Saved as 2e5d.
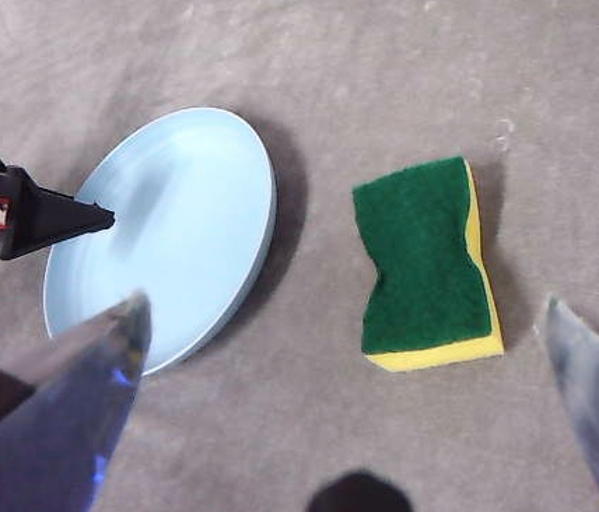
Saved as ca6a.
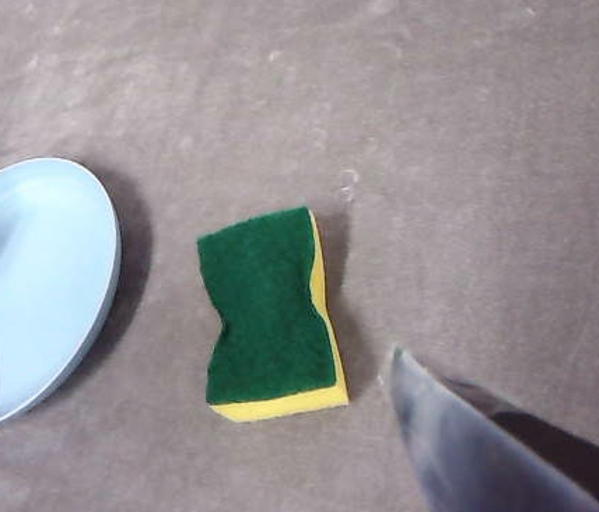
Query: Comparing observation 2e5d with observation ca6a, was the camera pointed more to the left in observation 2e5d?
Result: yes
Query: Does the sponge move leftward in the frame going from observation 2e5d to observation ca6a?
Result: yes
